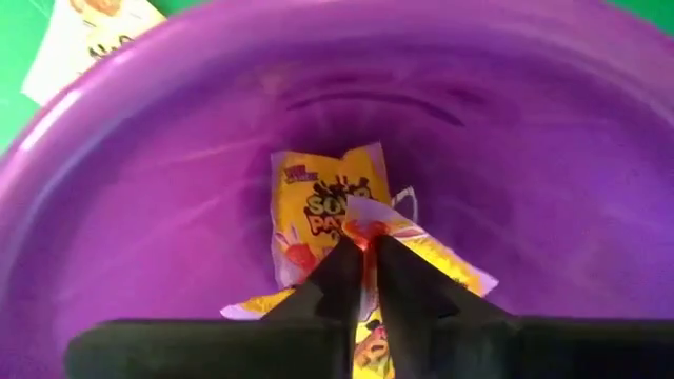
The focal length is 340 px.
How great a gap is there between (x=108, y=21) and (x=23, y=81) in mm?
60

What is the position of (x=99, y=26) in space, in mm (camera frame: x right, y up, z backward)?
(-114, 79, -160)

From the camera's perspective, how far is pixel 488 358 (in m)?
0.042

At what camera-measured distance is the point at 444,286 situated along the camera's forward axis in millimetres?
70

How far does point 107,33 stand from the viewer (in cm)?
16.1

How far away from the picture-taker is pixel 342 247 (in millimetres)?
93

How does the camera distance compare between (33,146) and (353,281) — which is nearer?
(33,146)

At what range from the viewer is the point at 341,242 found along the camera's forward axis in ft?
0.325

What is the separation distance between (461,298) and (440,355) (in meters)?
0.013

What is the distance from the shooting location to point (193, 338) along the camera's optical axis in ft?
0.114

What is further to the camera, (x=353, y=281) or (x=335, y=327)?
(x=353, y=281)

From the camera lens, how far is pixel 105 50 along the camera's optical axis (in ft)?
0.536

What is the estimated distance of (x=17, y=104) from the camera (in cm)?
17.7

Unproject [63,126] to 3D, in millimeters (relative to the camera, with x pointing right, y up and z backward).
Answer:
(-43, 10, -53)

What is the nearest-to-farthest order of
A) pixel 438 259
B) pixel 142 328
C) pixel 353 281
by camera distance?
pixel 142 328 < pixel 353 281 < pixel 438 259

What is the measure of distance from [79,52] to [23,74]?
0.119 ft

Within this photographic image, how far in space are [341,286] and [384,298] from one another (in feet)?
0.080

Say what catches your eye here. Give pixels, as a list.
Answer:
- yellow candy packet (420,253)
